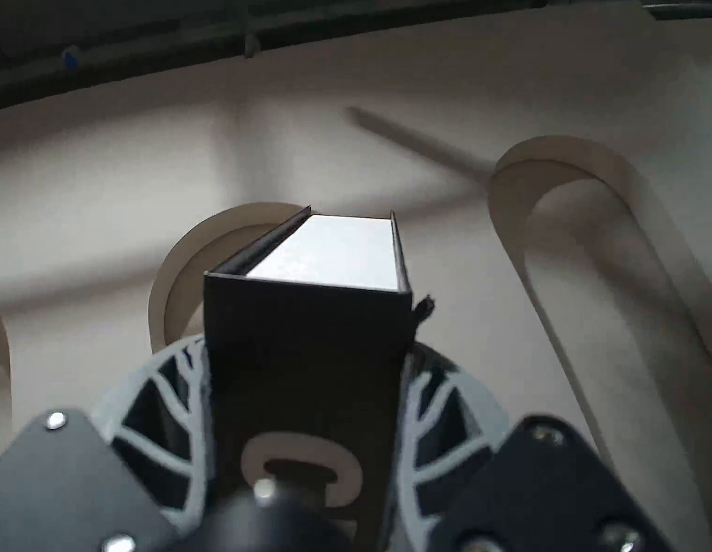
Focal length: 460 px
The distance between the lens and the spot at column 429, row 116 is 1.91 metres.
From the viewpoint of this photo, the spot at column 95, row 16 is 3.07 metres away.
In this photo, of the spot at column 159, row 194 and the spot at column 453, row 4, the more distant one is the spot at column 453, row 4.
